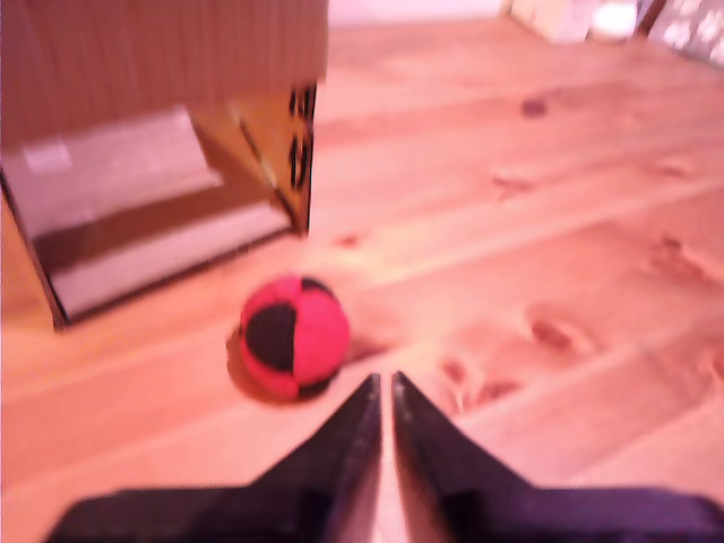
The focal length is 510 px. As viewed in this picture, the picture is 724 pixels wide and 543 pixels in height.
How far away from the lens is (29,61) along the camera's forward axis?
171 millimetres

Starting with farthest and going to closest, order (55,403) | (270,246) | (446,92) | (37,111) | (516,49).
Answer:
1. (516,49)
2. (446,92)
3. (270,246)
4. (55,403)
5. (37,111)

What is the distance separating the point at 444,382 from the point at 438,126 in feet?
0.871

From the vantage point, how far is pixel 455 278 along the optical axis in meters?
0.318

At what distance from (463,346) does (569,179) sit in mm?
210

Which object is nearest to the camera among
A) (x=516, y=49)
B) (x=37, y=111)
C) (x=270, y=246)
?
(x=37, y=111)

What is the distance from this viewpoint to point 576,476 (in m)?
0.236

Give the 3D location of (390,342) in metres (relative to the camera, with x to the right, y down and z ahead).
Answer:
(0.014, 0.036, 0.277)

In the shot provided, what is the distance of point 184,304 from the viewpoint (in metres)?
0.278

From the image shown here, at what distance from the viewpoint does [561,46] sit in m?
0.620

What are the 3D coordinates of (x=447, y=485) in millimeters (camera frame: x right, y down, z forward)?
(12, 31, 76)

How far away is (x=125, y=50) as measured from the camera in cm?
18.8

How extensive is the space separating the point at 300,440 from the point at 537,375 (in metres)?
0.131

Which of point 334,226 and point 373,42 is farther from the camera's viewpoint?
point 373,42

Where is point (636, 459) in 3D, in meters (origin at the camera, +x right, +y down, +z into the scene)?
(0.130, 0.088, 0.246)

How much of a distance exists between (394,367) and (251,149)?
162 mm

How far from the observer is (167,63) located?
201 mm

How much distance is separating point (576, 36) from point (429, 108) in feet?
0.947

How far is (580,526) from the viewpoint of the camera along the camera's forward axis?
55 mm

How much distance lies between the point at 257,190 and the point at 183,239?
5.5 cm

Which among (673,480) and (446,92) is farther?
(446,92)

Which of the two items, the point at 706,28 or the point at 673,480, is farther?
the point at 706,28

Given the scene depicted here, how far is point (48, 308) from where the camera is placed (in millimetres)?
266
